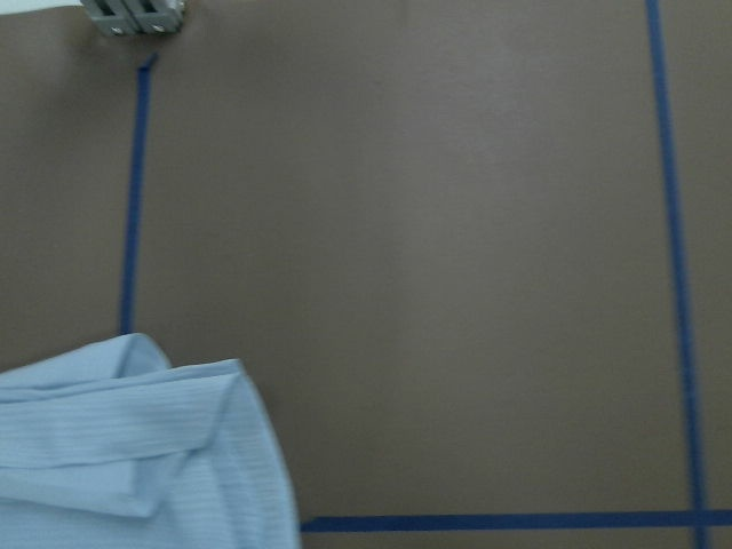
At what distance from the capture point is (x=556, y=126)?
1.311 feet

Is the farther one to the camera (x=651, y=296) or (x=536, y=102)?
(x=536, y=102)

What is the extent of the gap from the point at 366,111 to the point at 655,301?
0.829ft

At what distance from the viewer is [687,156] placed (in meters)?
0.391

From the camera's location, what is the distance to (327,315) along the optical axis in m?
0.381

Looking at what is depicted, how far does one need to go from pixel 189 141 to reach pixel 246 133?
4.5 cm

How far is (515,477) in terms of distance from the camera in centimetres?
35.5

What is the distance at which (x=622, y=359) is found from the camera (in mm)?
366

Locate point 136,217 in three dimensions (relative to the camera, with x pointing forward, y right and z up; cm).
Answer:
(39.9, -17.4, 4.2)

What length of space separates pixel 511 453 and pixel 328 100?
0.957 ft

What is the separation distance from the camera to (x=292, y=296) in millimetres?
384

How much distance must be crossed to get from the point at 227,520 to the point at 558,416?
0.772 ft

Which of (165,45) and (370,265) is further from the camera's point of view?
(165,45)

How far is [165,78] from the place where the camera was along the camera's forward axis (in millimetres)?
420

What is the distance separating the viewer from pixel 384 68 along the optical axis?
1.359ft

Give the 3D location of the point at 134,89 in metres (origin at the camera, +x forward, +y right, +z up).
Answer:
(0.419, -0.185, 0.145)

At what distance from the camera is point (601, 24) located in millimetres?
413

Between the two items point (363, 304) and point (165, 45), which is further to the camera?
point (165, 45)

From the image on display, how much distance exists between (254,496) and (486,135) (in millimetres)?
309

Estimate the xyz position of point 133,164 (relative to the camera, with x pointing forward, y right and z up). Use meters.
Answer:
(0.407, -0.180, 0.084)

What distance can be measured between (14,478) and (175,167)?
0.247 meters
